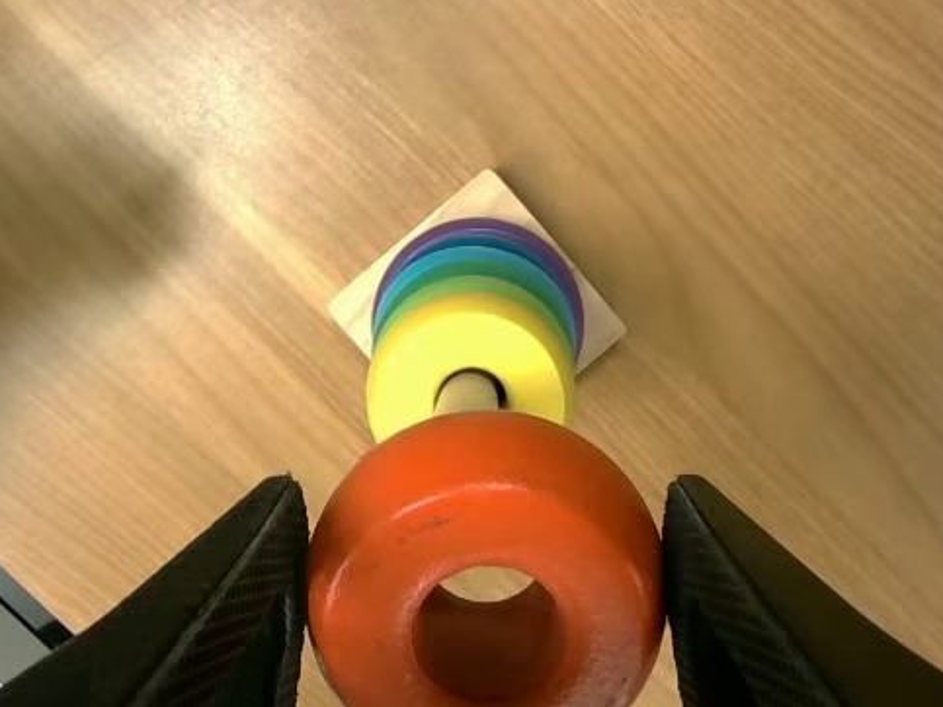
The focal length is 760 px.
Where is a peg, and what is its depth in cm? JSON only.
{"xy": [467, 393], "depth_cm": 16.7}
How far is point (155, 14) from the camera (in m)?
0.30
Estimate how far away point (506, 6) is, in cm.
30.4
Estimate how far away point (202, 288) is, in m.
0.31
